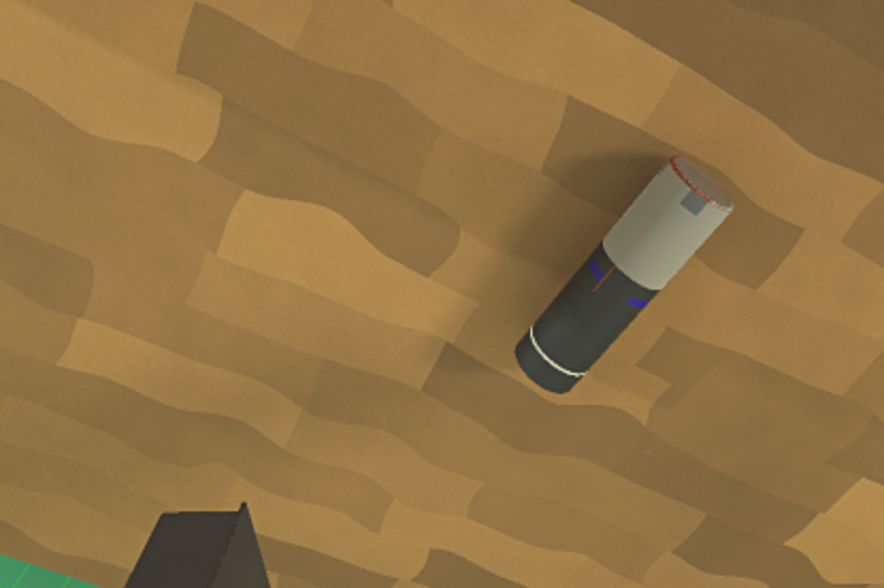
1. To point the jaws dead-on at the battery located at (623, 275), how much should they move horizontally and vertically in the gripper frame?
5 millimeters right; 15 millimeters up
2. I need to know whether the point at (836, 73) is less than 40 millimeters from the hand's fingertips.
nope
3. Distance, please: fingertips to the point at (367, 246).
77 millimeters
